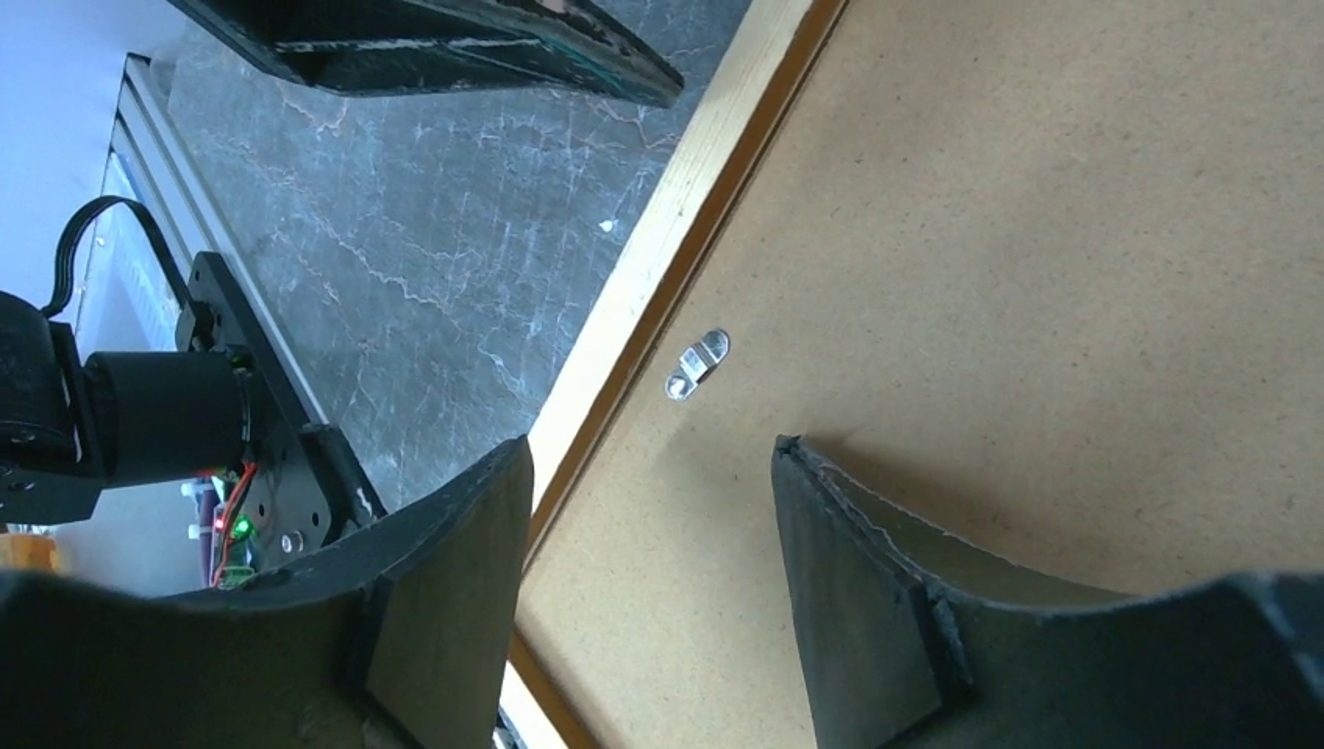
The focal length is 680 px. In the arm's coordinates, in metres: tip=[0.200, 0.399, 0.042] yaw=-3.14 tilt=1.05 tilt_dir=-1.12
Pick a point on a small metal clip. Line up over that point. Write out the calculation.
Small metal clip: pixel (704, 354)
Where the gripper would land: (707, 445)
Error right in the image ≈ 0.000 m
Error up in the image ≈ 0.022 m
Image right, in the arm's axes = (cos(yaw), sin(yaw)) = (cos(-3.14), sin(-3.14)) = (-1.000, -0.002)
Image up, in the arm's axes = (-sin(yaw), cos(yaw)) = (0.002, -1.000)
Move = error right · image right + error up · image up = 0.000 · (-1.000, -0.002) + 0.022 · (0.002, -1.000) = (0.000, -0.022) m
Target = tip + move = (0.200, 0.399) + (0.000, -0.022) = (0.200, 0.377) m
Distance to move = √(0.000² + (-0.022)²) = 0.022 m
Lined up to begin with (within 0.02 m)? 0.022 ≥ 0.02, so no
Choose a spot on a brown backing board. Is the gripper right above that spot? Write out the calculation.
Brown backing board: pixel (1009, 284)
Where the gripper would land: (707, 445)
Error right in the image ≈ 0.068 m
Error up in the image ≈ 0.034 m
Image right, in the arm's axes = (cos(yaw), sin(yaw)) = (cos(-3.14), sin(-3.14)) = (-1.000, -0.002)
Image up, in the arm's axes = (-sin(yaw), cos(yaw)) = (0.002, -1.000)
Move = error right · image right + error up · image up = 0.068 · (-1.000, -0.002) + 0.034 · (0.002, -1.000) = (-0.068, -0.034) m
Target = tip + move = (0.200, 0.399) + (-0.068, -0.034) = (0.132, 0.365) m
Distance to move = √((-0.068)² + (-0.034)²) = 0.076 m
Lined up (within 0.02 m)? 0.076 ≥ 0.02, so no
